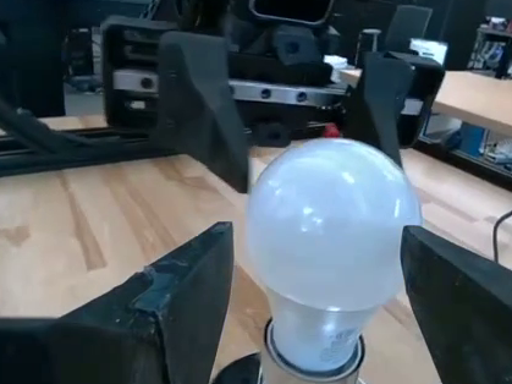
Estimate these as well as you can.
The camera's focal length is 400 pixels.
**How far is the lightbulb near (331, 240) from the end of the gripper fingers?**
Roughly 0.2 in.

